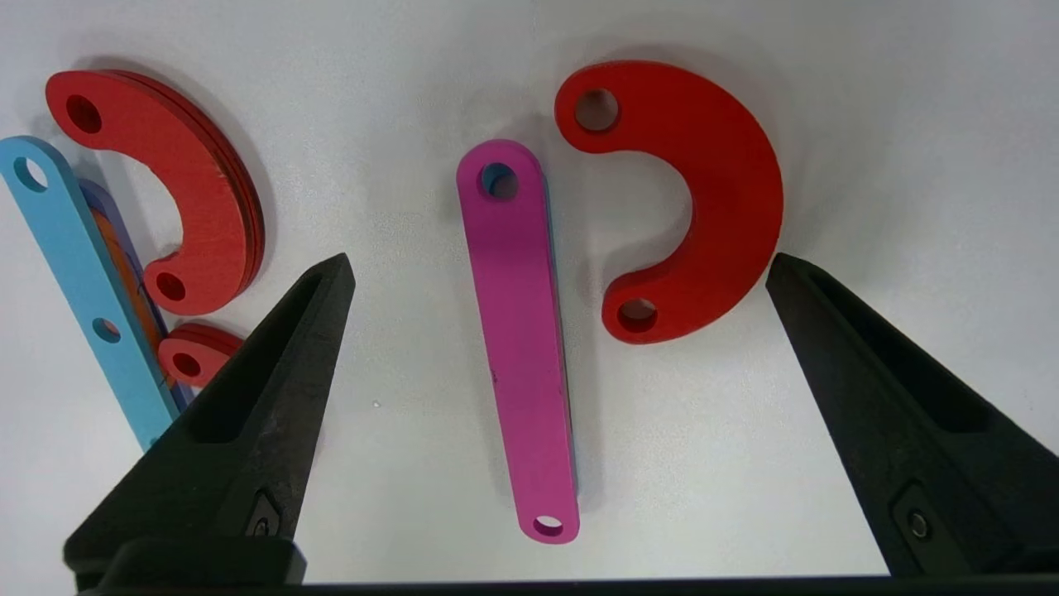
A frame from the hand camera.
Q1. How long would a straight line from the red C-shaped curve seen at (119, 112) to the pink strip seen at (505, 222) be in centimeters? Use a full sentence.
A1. Measured point to point, the red C-shaped curve seen at (119, 112) and the pink strip seen at (505, 222) are 10 centimeters apart.

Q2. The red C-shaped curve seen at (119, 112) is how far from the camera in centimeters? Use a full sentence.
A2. Measured from the camera, the red C-shaped curve seen at (119, 112) is 13 centimeters away.

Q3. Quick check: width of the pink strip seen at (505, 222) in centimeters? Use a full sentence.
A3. Edge to edge, the pink strip seen at (505, 222) spans 2 centimeters.

